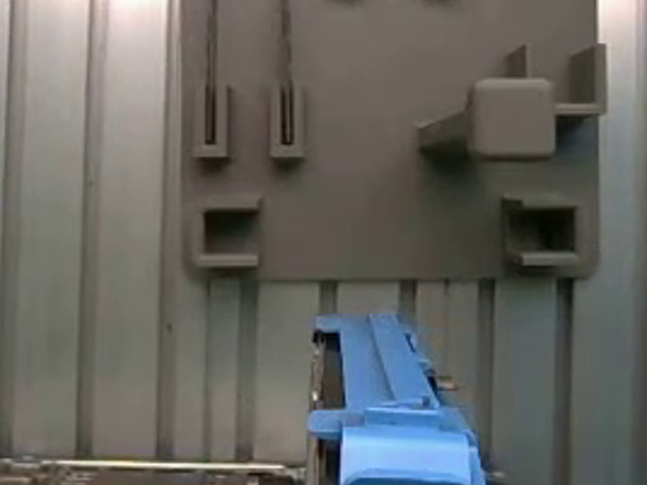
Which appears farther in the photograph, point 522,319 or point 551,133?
point 522,319

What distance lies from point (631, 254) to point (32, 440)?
12.31 inches

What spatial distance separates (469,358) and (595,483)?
90 mm

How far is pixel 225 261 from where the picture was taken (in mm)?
434

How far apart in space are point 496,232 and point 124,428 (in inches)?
8.17

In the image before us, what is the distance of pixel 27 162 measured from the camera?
1.552 feet

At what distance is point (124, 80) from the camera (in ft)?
1.547

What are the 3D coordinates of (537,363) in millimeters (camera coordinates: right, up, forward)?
(107, -60, 486)

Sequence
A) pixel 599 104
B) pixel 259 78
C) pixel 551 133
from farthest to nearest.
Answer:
pixel 259 78 > pixel 599 104 > pixel 551 133

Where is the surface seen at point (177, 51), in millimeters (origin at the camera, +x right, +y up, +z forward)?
(-73, 96, 475)

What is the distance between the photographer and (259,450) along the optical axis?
1.591 feet

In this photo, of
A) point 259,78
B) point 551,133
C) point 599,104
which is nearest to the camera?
point 551,133

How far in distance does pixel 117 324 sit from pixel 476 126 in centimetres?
22.7

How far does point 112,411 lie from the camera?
482 mm

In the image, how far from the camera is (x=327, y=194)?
1.544ft

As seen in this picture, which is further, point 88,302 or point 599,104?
point 88,302

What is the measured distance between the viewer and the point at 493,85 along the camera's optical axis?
0.334 metres

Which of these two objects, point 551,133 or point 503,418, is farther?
point 503,418

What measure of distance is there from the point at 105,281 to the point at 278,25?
0.153 metres

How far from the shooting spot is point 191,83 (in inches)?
18.27

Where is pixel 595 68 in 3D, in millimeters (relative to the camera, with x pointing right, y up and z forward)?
(126, 80, 436)

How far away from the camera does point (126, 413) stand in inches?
18.97

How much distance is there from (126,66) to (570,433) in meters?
0.289
